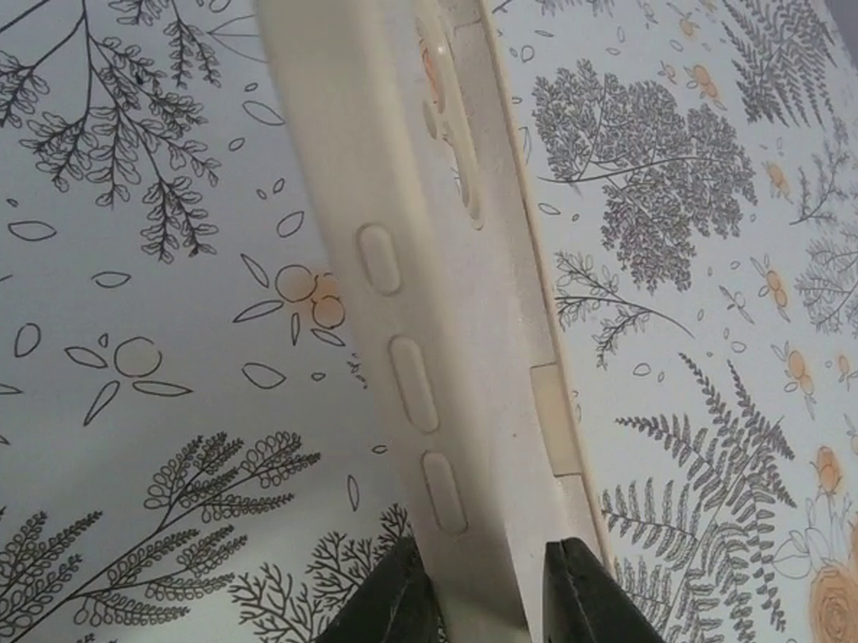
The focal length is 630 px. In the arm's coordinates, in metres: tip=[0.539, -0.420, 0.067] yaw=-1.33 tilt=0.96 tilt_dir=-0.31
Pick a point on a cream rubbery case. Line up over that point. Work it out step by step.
Cream rubbery case: at (385, 71)
Spot straight below the gripper: (356, 568)
Gap right in the picture: about -0.040 m (as if seen from straight overhead; perspective puts the point's pixel right of the landing spot)
Gap up in the picture: about 0.046 m
Picture right, in the arm's axes = (cos(yaw), sin(yaw)) = (cos(-1.33), sin(-1.33)) = (0.238, -0.971)
Picture up, in the arm's axes = (-sin(yaw), cos(yaw)) = (0.971, 0.238)
Move = gap right * picture right + gap up * picture up = -0.040 * (0.238, -0.971) + 0.046 * (0.971, 0.238) = (0.035, 0.050) m
New position = tip + move = (0.539, -0.420) + (0.035, 0.050) = (0.574, -0.370) m
Length of the move = sqrt(0.035^2 + 0.050^2) = 0.061 m
Lined up already (within 0.02 m)? 0.061 >= 0.02, so no
